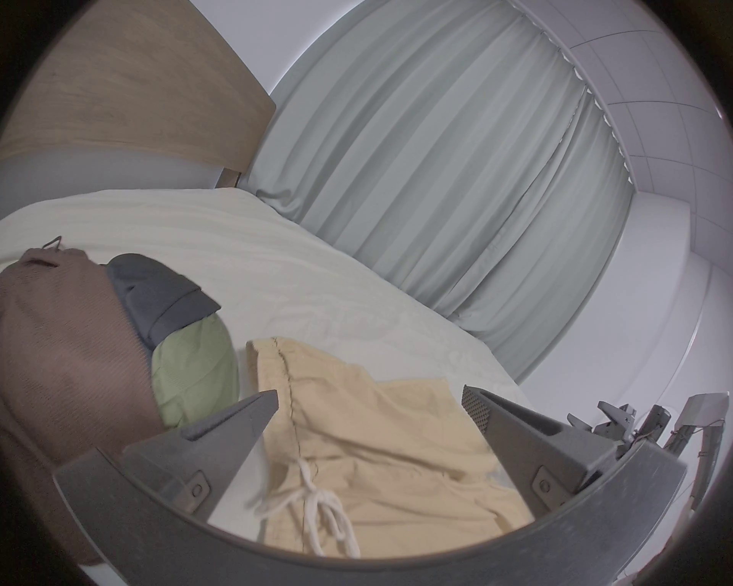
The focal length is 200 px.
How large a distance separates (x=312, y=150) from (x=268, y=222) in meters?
0.468

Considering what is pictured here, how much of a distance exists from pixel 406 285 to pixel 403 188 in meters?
0.558

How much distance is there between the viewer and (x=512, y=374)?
1547 mm

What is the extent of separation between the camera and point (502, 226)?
1.046 metres

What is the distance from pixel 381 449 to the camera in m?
0.161

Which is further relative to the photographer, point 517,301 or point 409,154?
point 517,301

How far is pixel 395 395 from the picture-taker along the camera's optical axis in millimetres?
317

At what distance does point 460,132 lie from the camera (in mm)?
818

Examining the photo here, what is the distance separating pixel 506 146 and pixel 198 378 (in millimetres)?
1529

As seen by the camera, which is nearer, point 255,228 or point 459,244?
point 255,228

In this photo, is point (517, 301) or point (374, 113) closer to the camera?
point (374, 113)

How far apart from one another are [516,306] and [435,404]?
134.8 cm

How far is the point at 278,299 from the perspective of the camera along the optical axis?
35.4cm

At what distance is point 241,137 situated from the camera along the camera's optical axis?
63.6cm

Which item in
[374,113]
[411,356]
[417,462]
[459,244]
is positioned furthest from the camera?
[459,244]

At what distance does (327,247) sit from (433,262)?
0.643m

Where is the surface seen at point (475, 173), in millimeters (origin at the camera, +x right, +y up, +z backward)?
(610, 678, -918)

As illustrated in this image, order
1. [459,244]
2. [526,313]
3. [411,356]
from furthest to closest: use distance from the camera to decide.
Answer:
[526,313], [459,244], [411,356]

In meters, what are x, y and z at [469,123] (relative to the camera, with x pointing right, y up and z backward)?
(0.564, 0.931, -0.788)

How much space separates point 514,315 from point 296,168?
69.23 inches

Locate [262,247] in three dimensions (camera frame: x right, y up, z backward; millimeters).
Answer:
(-278, 126, -485)

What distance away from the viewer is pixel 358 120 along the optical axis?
78.8cm

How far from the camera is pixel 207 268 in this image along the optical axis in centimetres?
28.1
